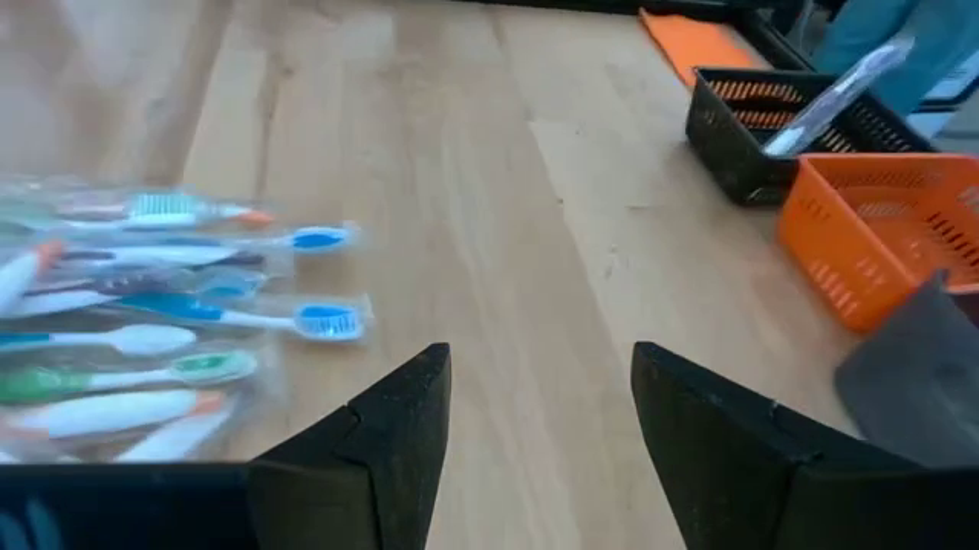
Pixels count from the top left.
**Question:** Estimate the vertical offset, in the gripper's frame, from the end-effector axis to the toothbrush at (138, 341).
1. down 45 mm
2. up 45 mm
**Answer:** 1

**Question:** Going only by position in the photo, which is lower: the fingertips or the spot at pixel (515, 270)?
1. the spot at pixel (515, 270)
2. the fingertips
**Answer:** 2

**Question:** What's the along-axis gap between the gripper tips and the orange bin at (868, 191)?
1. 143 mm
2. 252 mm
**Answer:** 2

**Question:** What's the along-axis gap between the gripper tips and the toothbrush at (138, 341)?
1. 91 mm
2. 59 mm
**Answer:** 1

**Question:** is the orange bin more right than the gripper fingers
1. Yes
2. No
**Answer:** 1

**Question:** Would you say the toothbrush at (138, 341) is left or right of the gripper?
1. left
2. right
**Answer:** 1

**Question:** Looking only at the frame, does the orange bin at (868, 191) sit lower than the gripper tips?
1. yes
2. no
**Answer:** 2

